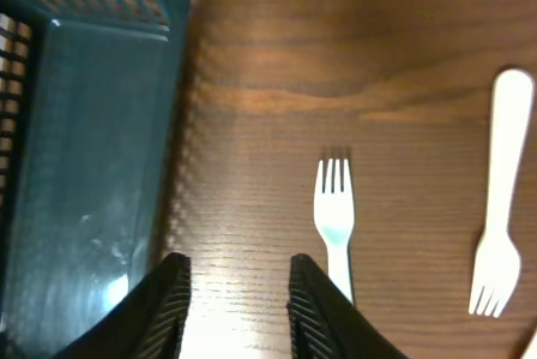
[INFO] the white handle at (513, 84) measured width: 0.7 inches
[INFO] the white handle at (513, 84) tip-to-tip length: 4.0 inches
